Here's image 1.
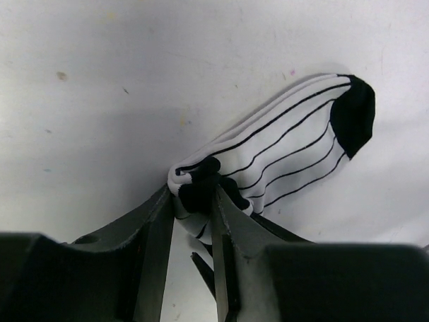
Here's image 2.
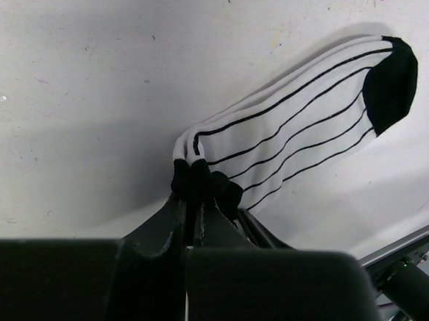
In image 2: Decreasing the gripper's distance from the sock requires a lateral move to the right.
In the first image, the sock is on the right.
